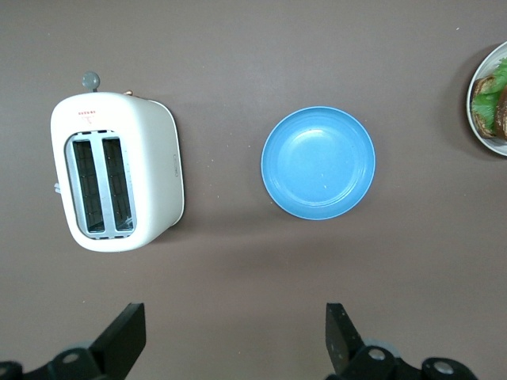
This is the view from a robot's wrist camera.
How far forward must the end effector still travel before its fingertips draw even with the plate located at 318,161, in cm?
39 centimeters.
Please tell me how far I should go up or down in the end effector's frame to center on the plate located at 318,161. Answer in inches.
Up by 3 inches.
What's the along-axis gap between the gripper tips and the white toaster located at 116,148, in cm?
28 centimeters.
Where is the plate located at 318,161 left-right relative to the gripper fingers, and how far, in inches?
Right by 5 inches.
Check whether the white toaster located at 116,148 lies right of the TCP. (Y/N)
N.
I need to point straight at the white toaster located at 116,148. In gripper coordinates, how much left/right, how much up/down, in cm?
Left by 19 centimeters / up by 10 centimeters.
